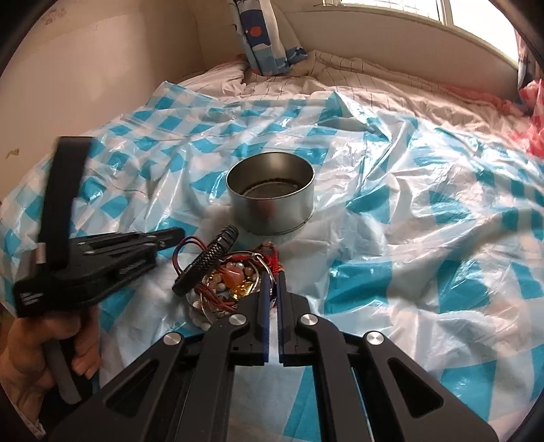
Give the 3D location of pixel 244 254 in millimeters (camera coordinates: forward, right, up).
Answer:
(190, -26, -24)

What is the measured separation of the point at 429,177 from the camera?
8.66 inches

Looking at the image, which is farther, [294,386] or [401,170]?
[401,170]

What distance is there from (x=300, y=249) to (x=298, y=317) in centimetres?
11.9

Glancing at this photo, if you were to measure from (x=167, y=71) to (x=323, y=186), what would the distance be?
1.099 meters

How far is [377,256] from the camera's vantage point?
0.589 ft

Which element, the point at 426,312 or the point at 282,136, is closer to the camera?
the point at 426,312

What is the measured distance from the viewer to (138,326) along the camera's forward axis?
0.460 feet

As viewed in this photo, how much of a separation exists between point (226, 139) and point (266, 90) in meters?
0.420

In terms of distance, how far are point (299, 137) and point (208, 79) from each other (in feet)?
1.860

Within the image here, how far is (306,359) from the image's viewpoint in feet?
0.217

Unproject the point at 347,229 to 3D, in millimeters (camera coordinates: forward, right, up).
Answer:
(198, 73, -1)

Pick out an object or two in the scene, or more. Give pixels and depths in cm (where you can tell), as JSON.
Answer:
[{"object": "round tin", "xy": [271, 192]}, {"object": "crinkled blue-and-white checked plastic sheet", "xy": [408, 217], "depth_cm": 19.3}, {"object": "bed", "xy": [391, 91], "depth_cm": 51.8}, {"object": "black braided bracelet", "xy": [204, 265]}]

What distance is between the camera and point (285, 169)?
0.265m

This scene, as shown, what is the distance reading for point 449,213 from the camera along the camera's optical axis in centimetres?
17.6

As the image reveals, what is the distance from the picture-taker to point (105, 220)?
0.904 ft

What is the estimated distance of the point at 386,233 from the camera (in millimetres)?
194

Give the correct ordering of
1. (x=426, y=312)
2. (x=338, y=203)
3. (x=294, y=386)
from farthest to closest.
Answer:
(x=338, y=203)
(x=426, y=312)
(x=294, y=386)
